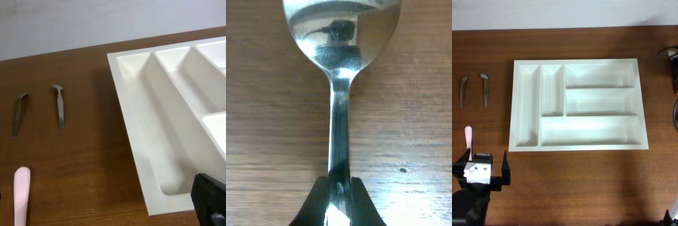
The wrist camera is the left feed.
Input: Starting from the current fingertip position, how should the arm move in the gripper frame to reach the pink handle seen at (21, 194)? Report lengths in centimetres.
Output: Left: 9.4 centimeters, down: 13.0 centimeters, forward: 11.1 centimeters.
